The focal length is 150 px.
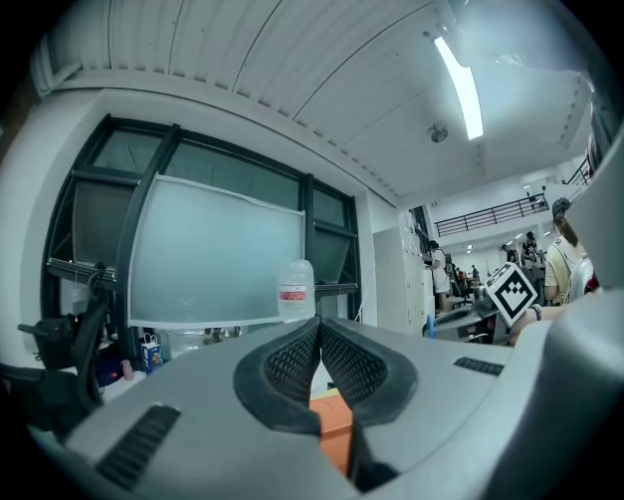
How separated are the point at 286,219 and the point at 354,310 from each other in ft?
5.187

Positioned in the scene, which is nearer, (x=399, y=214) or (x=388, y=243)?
(x=388, y=243)

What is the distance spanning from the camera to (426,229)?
5510 mm

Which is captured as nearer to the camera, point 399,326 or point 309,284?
point 309,284

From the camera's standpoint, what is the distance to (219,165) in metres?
1.316

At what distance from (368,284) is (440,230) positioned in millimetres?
6601

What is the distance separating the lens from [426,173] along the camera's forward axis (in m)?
2.000

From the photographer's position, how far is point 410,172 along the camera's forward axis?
6.717 feet

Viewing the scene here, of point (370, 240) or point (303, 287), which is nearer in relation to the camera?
point (303, 287)

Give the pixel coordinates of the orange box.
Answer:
(331, 423)

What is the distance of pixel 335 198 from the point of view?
7.746 feet

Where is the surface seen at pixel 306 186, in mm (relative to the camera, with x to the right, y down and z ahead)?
(-79, -813, 1844)

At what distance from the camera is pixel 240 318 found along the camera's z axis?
1.208 m

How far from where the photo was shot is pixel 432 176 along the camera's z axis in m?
2.040

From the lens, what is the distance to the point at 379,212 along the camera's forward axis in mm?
2341

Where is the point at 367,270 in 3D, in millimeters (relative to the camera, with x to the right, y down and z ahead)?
(784, 290, 2032)

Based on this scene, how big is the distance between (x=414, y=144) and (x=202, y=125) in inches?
97.02

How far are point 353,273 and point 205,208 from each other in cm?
198.2
